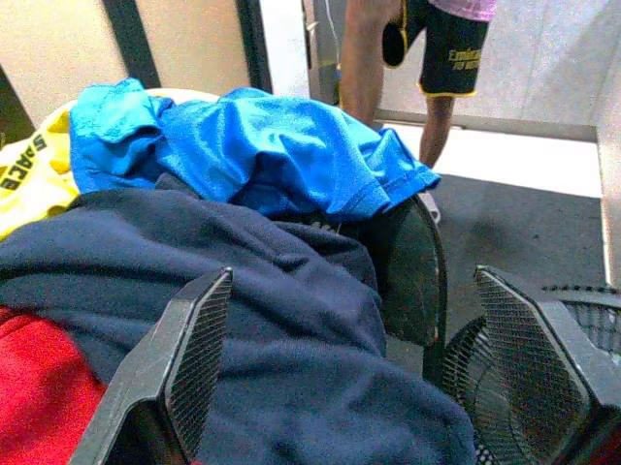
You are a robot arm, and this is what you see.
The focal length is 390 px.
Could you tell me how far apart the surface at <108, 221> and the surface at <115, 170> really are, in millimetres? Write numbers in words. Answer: Sixty-two millimetres
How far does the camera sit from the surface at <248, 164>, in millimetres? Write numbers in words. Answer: Two hundred eighty-three millimetres
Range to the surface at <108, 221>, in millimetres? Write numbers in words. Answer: Two hundred fifty-four millimetres
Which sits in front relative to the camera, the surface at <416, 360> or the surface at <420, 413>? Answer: The surface at <420, 413>
